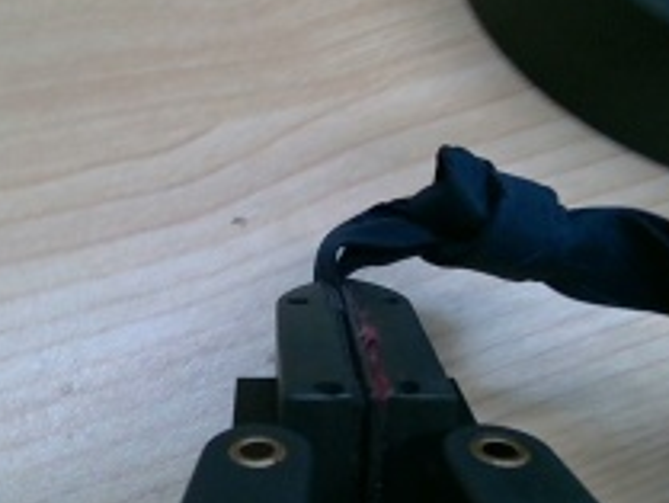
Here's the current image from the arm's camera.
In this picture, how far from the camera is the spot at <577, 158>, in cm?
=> 15.8 centimetres.
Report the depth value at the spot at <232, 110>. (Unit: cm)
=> 15.5 centimetres.
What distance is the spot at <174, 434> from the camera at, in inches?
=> 4.5 inches.
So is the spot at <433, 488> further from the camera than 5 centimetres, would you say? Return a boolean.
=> True
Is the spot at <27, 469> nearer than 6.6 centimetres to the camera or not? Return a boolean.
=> False
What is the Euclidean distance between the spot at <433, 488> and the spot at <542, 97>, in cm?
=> 11.7 centimetres.
